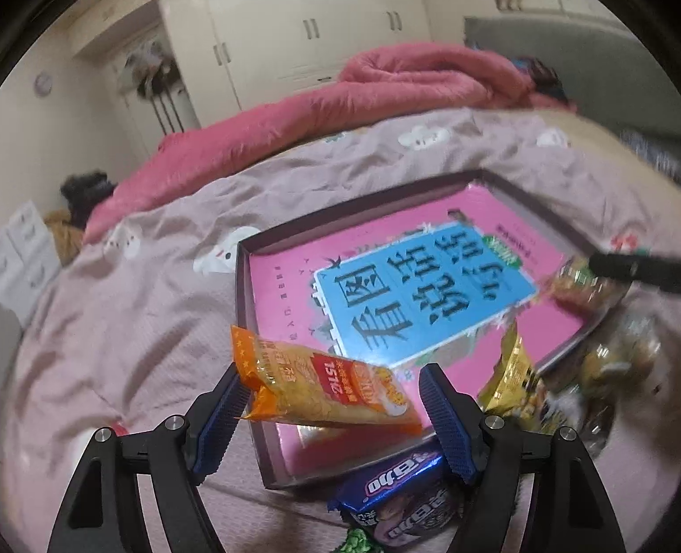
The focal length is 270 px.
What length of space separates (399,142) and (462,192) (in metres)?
0.185

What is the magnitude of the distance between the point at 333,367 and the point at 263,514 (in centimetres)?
9.9

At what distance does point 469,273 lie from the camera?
21.1 cm

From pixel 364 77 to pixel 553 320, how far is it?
93.3cm

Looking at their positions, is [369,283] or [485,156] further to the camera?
[485,156]

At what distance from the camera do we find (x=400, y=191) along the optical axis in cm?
28.4

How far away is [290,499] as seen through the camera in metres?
0.108

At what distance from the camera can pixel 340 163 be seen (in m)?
0.375

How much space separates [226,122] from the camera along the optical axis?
2.273ft

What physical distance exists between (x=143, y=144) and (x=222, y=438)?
11.606 feet

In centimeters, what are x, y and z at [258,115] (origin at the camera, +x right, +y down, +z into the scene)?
(-21.0, -42.2, 60.3)

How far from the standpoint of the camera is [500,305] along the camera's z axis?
183 mm

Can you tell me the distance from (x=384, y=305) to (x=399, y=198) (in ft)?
0.456

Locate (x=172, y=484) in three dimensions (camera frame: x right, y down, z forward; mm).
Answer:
(-41, 50, 42)

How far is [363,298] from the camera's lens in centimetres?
21.6

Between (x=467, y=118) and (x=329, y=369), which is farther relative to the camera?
(x=467, y=118)

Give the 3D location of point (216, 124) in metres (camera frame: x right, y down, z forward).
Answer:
(-0.406, -0.513, 0.742)

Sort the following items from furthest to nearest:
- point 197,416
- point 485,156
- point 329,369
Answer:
point 485,156 → point 329,369 → point 197,416

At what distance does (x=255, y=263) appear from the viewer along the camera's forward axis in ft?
0.868

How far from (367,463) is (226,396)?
0.233 feet

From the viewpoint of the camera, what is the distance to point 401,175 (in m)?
0.334

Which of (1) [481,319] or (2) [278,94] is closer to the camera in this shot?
(1) [481,319]

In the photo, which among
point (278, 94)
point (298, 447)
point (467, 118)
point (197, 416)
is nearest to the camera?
point (197, 416)
